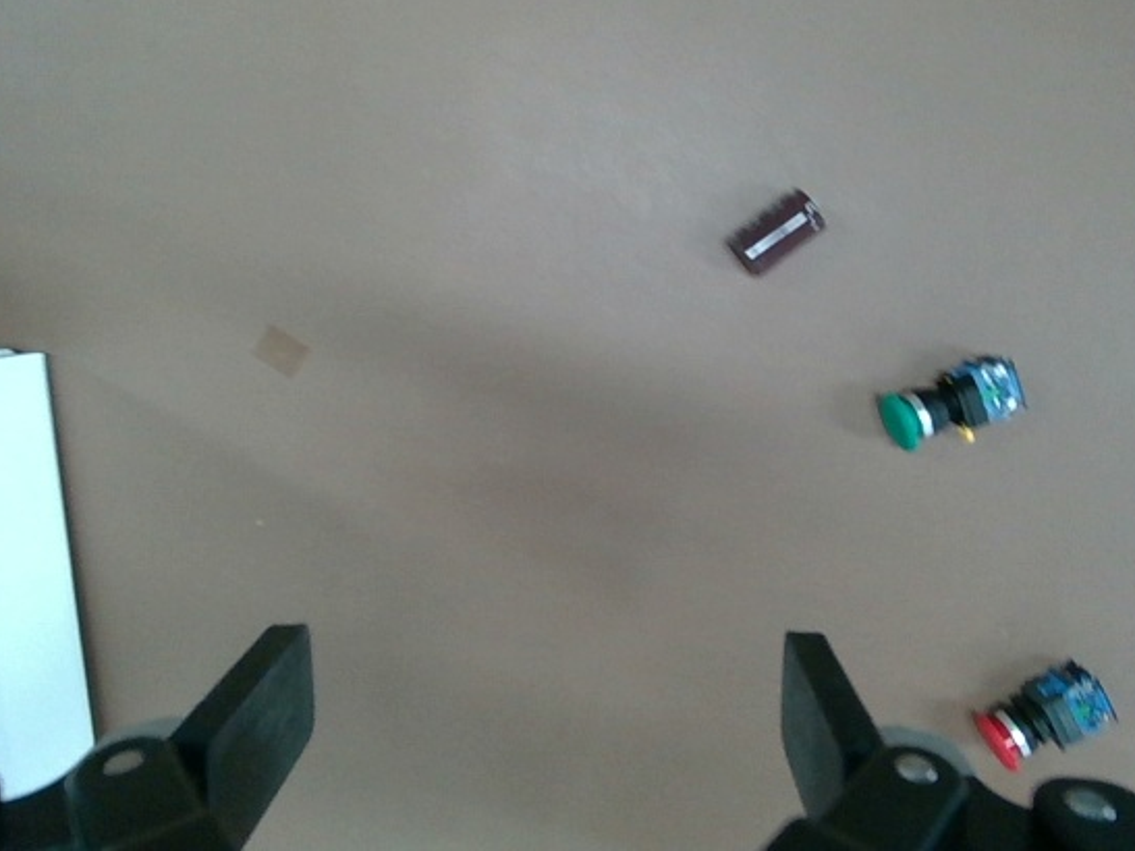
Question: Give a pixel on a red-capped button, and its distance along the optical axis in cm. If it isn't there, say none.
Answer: (1038, 717), 51.9 centimeters

